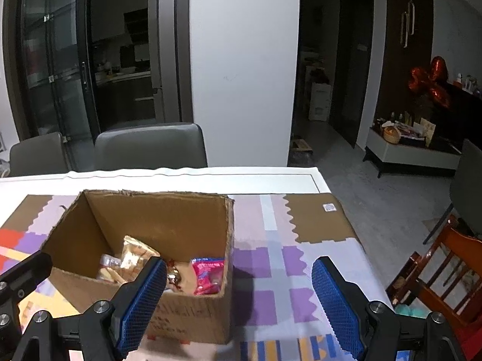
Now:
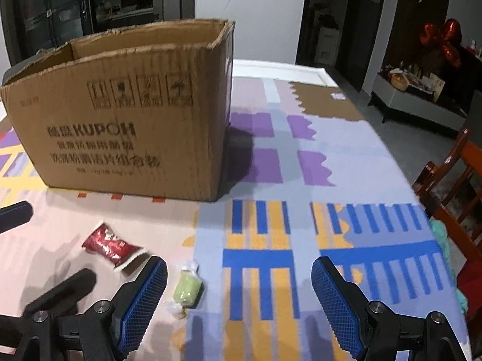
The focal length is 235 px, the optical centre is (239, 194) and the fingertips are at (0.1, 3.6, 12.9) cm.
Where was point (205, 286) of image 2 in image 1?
out of view
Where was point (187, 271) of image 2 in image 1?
out of view
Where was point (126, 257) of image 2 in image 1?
out of view
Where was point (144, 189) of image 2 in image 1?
[174, 338]
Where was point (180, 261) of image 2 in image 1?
out of view
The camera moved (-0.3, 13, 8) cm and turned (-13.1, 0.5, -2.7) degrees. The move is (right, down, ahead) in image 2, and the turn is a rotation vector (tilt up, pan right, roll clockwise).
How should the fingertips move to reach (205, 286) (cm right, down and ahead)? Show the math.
Match in image 1: out of view, so can't triangulate
Depth by eye ≈ 17.8 cm
Right of the camera ≈ -2.7 cm
Down from the camera ≈ 7.4 cm
From the fingertips = (right, down, depth) − fingertips = (-2.7, 7.4, 17.8) − (0.1, 3.6, 12.9) = (-2.8, 3.8, 4.9) cm
Would closing now pinch that exact spot? no
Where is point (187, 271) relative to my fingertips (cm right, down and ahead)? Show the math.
Match in image 1: out of view, so can't triangulate
Depth by eye ≈ 17.9 cm
Right of the camera ≈ -4.2 cm
Down from the camera ≈ 6.2 cm
From the fingertips = (right, down, depth) − fingertips = (-4.2, 6.2, 17.9) − (0.1, 3.6, 12.9) = (-4.3, 2.6, 5.0) cm
Would closing now pinch that exact spot? no
